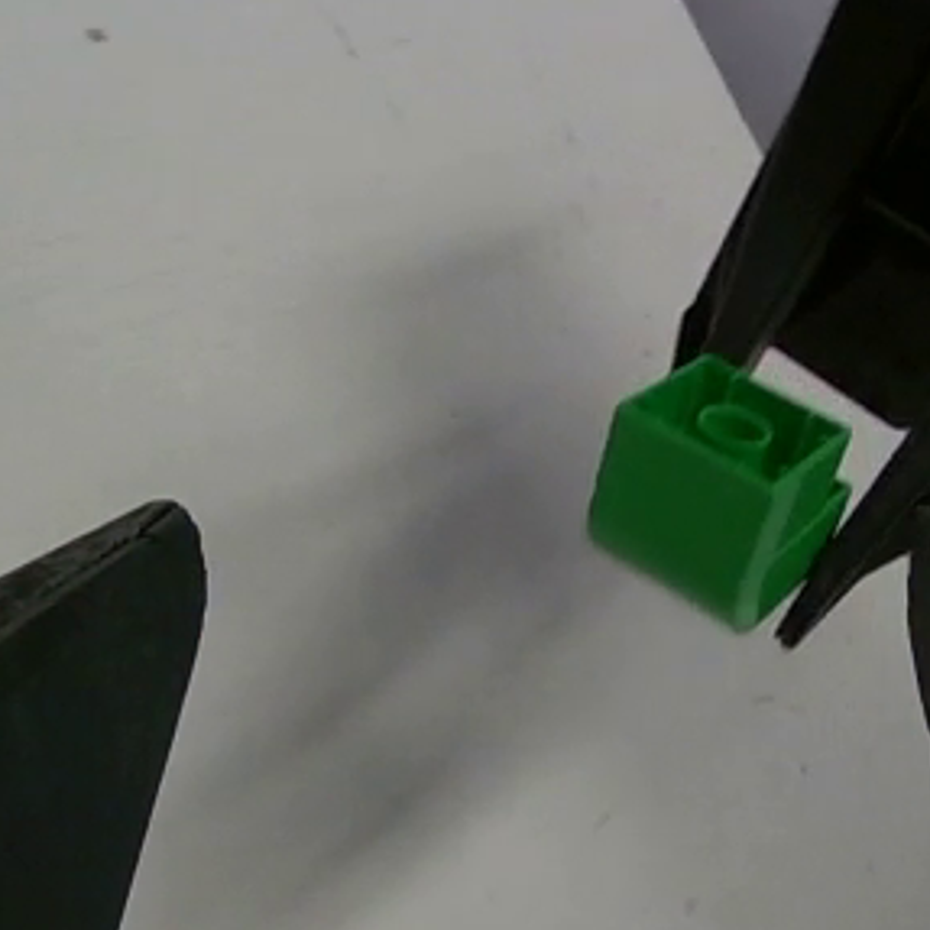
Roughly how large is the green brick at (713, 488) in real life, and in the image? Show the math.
True span ≈ 3.8 cm
Edge pixels: (659, 578), (774, 390)
Span in the image = √((774 - 659)² + (578 - 390)²) = 220 px
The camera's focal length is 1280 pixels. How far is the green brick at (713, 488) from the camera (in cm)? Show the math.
Distance = focal length × true span / span in the image = 1280 × 3.8 / 220 = 22.1 cm
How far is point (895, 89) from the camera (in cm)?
24.3
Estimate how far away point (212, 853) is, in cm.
35.3
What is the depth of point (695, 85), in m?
0.700
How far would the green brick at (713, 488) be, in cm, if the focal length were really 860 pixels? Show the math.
Distance = focal length × true span / span in the image = 860 × 3.8 / 220 = 14.9 cm
